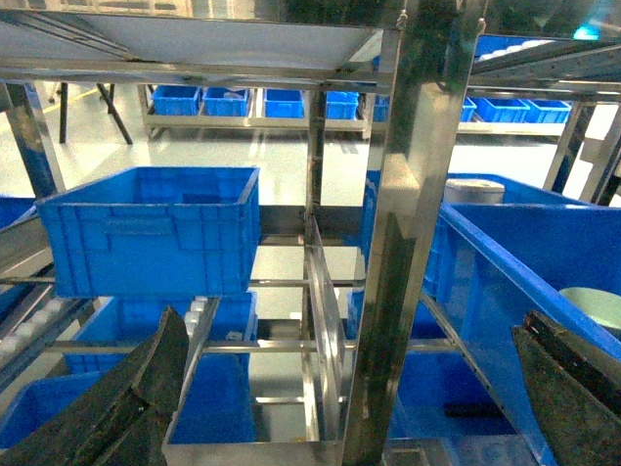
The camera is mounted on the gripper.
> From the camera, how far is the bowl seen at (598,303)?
0.623 meters
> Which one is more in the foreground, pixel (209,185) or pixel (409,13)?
pixel (409,13)
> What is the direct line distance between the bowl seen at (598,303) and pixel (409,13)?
0.647 meters
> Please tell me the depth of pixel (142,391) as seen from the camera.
0.082 meters
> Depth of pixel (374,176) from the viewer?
0.236 meters
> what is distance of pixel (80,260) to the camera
0.638 meters
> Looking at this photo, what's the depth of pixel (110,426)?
0.074 meters
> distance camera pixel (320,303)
0.730 meters
